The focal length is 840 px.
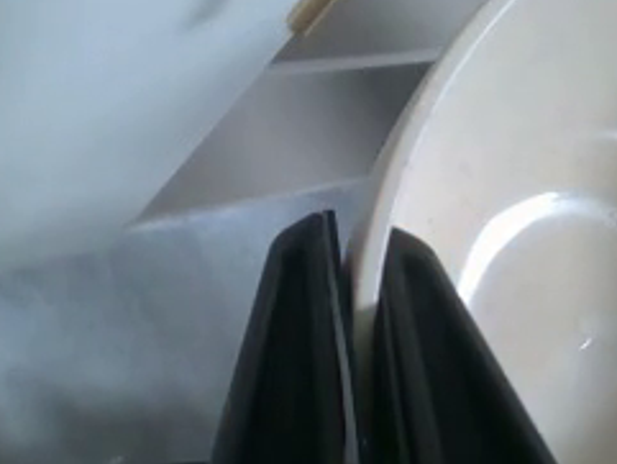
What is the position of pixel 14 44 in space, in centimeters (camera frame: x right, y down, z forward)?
(-12.4, -7.8, 35.2)

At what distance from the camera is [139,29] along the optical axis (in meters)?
0.37

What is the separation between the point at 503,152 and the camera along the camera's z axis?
0.16 meters

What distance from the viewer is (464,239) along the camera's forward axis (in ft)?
0.53

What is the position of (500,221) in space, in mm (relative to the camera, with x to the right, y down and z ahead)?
(38, -2, 167)

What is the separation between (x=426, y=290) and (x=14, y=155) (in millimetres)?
418

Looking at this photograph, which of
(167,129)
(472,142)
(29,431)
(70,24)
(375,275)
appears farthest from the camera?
(29,431)

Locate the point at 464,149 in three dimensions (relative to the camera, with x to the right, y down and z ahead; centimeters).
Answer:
(2.7, -1.4, 14.8)

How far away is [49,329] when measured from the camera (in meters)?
0.78

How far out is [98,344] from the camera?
31.42 inches

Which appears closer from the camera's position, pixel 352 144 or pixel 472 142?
pixel 472 142

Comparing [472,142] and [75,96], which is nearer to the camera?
[472,142]

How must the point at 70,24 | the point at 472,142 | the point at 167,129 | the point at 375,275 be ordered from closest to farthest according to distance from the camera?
1. the point at 375,275
2. the point at 472,142
3. the point at 70,24
4. the point at 167,129

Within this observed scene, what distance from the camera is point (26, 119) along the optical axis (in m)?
0.43

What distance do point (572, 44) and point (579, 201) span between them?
3.9 centimetres

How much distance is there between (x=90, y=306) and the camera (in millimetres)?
804

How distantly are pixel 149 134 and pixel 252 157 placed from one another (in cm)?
30.5

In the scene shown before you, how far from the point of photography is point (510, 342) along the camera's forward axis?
0.553 ft

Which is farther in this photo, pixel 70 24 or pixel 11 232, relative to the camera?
pixel 11 232

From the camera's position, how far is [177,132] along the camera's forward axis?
525 mm

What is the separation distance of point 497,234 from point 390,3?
0.42 meters

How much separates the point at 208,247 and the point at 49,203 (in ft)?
0.99

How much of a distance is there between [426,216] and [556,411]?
5.4 cm
